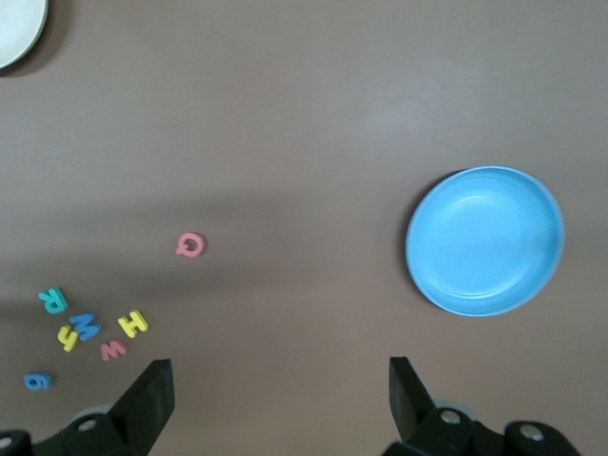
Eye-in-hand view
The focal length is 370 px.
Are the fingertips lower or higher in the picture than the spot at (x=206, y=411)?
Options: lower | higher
higher

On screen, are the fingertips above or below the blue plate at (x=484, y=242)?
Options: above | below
below

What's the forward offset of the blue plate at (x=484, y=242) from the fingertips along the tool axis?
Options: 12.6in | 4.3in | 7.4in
12.6in

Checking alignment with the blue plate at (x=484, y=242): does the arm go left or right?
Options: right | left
right

